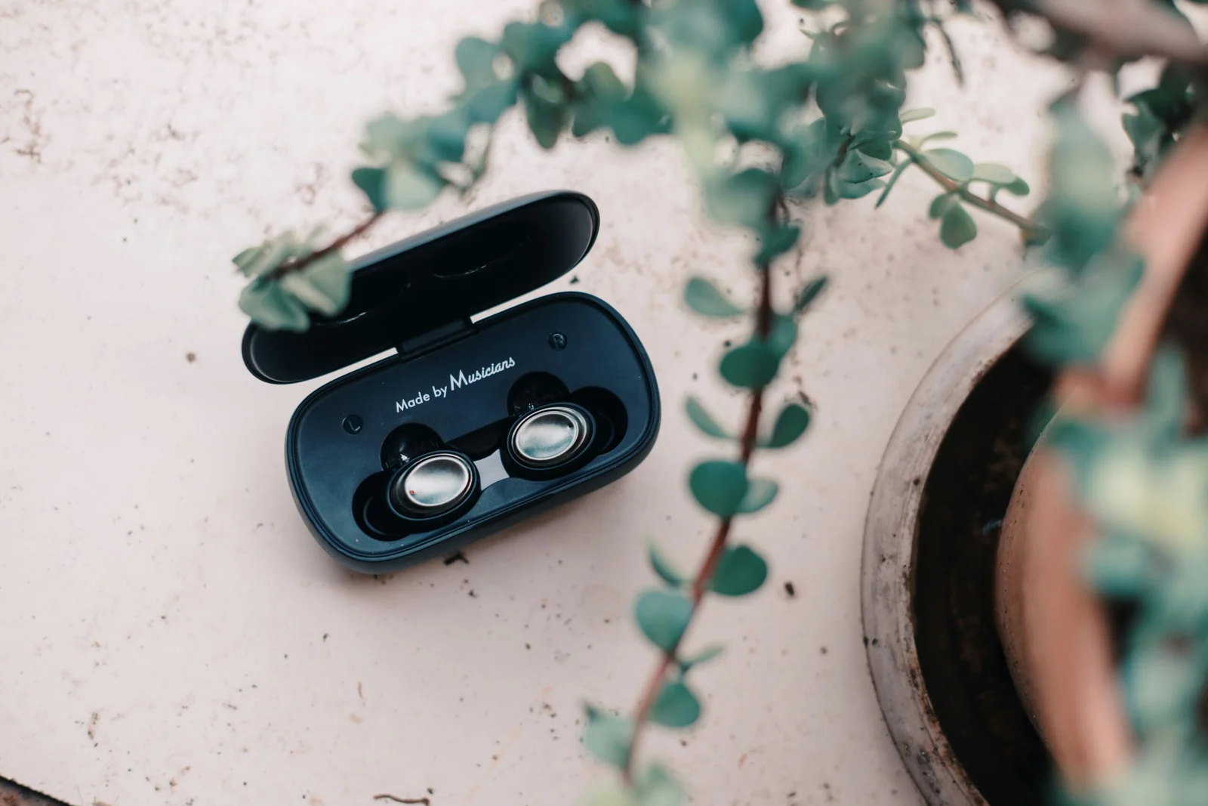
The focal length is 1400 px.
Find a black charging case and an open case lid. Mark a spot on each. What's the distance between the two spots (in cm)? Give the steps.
Black charging case: pixel (460, 384), depth ≈ 27.9 cm
Open case lid: pixel (434, 283), depth ≈ 26.8 cm
Difference in the image plane ≈ 2.0 cm
Depth difference = 27.9 − 26.8 = 1.1 cm
Distance = √(difference in the image plane² + depth difference²) = √(2.0² + 1.1²) = 2.3 cm
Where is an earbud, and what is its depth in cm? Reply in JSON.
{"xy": [426, 475], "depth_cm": 26.9}
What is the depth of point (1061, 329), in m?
0.161
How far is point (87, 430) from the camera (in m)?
0.287
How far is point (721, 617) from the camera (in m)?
0.281
